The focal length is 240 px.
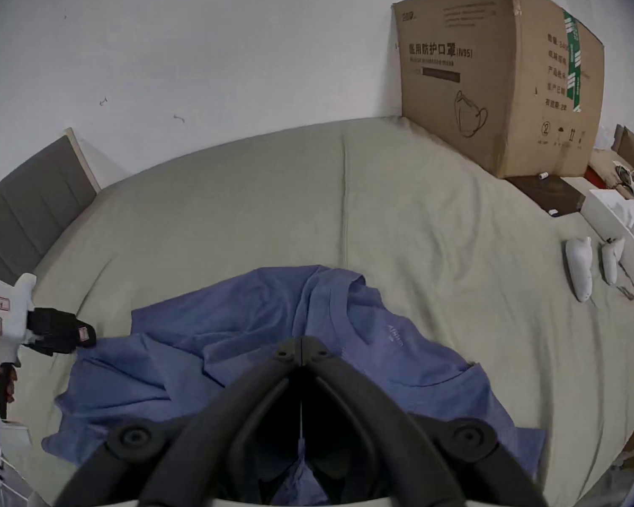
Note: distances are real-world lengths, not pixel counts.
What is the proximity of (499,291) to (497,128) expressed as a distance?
0.407 m

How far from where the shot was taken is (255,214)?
1.428 feet

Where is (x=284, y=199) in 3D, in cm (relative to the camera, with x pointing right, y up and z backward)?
(-6.4, 10.5, -46.1)

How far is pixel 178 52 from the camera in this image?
0.577 m

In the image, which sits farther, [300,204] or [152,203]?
[152,203]

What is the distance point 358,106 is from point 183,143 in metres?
0.742

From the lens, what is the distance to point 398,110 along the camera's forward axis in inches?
34.23

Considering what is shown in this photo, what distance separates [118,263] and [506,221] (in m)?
0.757

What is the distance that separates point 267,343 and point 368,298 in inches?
4.61

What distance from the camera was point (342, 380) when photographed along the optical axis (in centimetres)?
7.5

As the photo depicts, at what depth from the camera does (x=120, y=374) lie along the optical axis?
20.2 centimetres

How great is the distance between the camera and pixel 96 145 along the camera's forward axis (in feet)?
2.347

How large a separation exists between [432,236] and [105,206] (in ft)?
3.324

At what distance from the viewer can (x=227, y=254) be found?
14.39 inches

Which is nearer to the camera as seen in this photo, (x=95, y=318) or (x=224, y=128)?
(x=95, y=318)

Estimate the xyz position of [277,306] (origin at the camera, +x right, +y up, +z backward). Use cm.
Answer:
(-4.4, -6.1, -26.6)

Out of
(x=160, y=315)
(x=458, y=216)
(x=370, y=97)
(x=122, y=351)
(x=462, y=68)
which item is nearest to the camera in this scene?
(x=122, y=351)

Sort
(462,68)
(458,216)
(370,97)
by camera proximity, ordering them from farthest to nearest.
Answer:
(370,97) → (462,68) → (458,216)

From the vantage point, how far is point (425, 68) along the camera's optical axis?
1.934 feet

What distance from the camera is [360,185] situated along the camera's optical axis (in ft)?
1.530

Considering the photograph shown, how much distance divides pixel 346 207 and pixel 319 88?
0.661 m

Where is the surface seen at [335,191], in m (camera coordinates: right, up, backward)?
(0.037, 0.122, -0.460)
